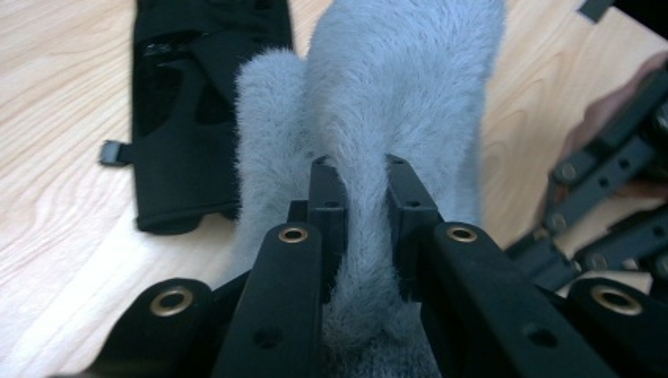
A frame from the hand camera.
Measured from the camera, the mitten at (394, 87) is 12.0 cm away.
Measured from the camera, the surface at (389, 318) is 9.5 cm away.
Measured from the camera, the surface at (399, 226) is 8.5 cm away.
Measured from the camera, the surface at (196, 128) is 17.4 cm away.
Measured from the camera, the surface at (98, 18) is 21.1 cm away.
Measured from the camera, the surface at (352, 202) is 9.7 cm away.
